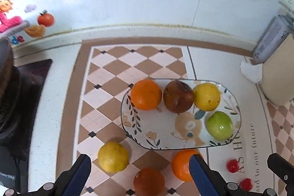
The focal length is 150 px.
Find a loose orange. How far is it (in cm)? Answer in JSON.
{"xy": [183, 165], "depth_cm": 24.4}
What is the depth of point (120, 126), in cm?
32.0
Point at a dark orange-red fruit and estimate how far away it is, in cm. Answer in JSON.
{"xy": [149, 181], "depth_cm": 23.5}
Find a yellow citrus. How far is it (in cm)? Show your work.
Position in the image: (113, 156)
Opposite edges: (101, 146), (124, 169)
Size in pixels = √((124 − 101)² + (169 − 146)²) = 33 px
Actual size ≈ 5.8 cm
Depth = focal length × actual size ÷ size in pixels = 150 × 5.8 ÷ 33 = 26.4 cm
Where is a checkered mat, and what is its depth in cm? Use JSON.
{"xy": [114, 66], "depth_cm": 38.0}
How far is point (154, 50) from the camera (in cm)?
40.1
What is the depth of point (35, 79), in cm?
36.9
